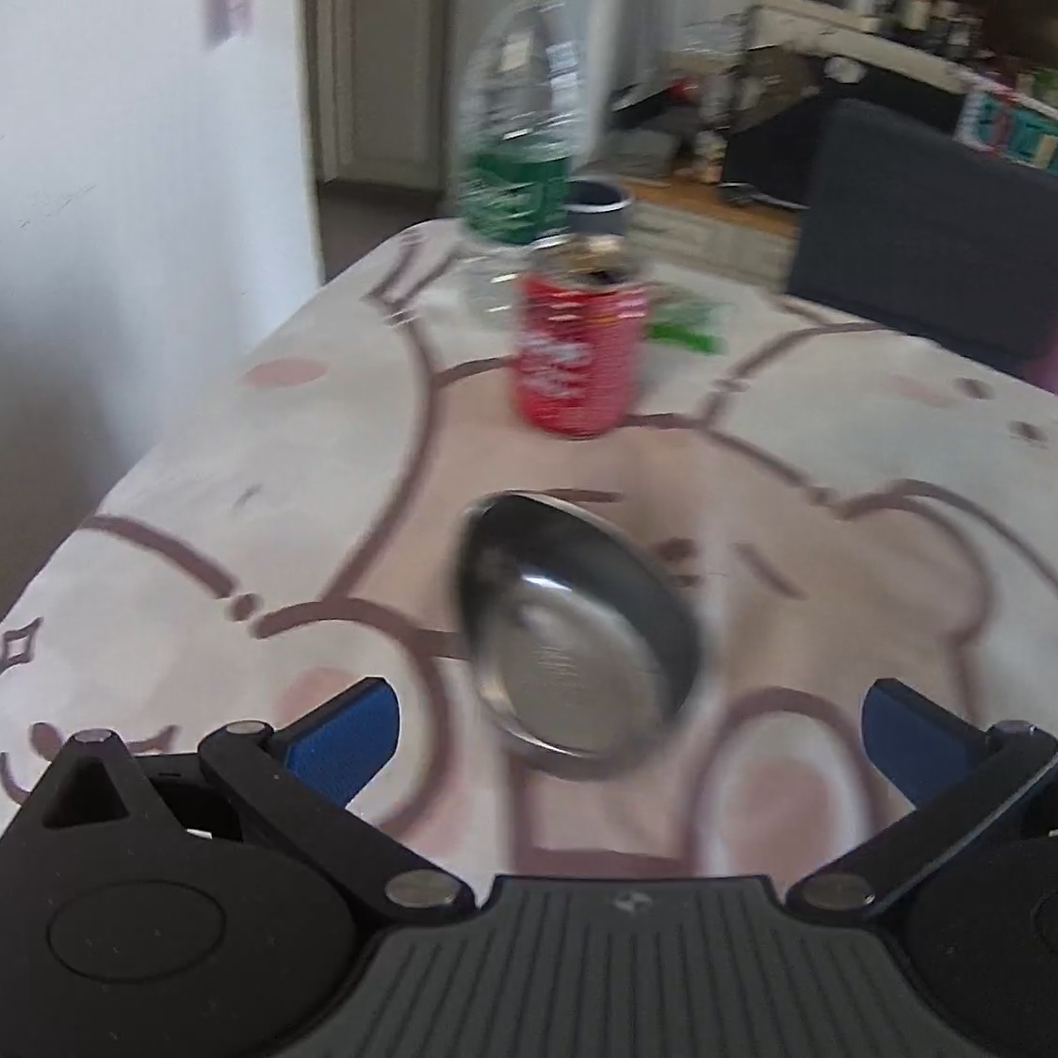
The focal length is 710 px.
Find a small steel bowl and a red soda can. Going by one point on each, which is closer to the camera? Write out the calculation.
Small steel bowl: at (573, 635), depth ≈ 27.1 cm
Red soda can: at (580, 347), depth ≈ 32.9 cm
Comparison: 27.1 < 32.9
Closer to the camera: small steel bowl
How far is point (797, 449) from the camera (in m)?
0.389
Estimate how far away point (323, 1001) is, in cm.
4.3
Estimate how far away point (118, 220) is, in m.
0.604
